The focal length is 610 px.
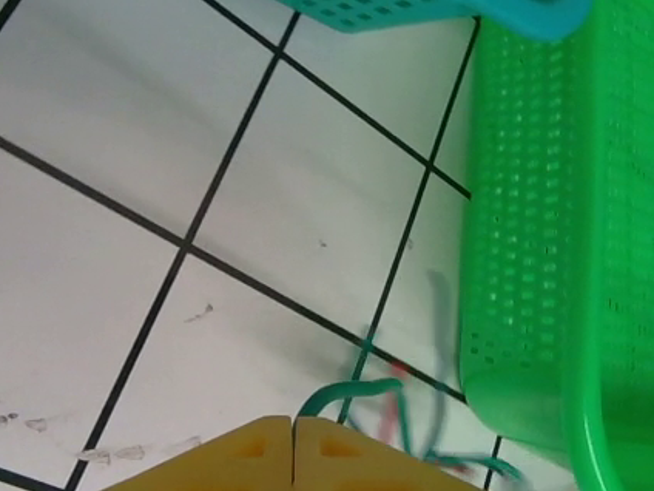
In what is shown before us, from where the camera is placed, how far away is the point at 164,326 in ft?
0.770

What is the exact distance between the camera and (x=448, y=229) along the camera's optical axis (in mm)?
324

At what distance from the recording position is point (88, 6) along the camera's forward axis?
22.7 cm

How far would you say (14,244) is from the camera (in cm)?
20.6

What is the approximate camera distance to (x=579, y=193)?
236 mm

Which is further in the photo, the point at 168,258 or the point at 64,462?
the point at 168,258

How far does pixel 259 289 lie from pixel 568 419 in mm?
127

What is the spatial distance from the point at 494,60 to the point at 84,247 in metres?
0.227

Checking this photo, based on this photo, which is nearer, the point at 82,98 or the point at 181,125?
the point at 82,98

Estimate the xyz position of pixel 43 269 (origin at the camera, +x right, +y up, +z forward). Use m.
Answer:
(-0.101, -0.009, 0.211)

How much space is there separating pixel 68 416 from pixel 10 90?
0.119 meters

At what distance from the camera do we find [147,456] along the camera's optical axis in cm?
22.7

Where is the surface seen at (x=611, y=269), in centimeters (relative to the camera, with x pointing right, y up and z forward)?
(17.8, -1.5, 39.5)

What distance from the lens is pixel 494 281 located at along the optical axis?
0.296 metres

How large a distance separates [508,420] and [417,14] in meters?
0.186

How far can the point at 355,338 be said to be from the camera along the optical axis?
0.285 metres

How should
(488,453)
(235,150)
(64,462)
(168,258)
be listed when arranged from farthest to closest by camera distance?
(488,453) → (235,150) → (168,258) → (64,462)

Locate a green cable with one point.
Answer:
(352, 389)
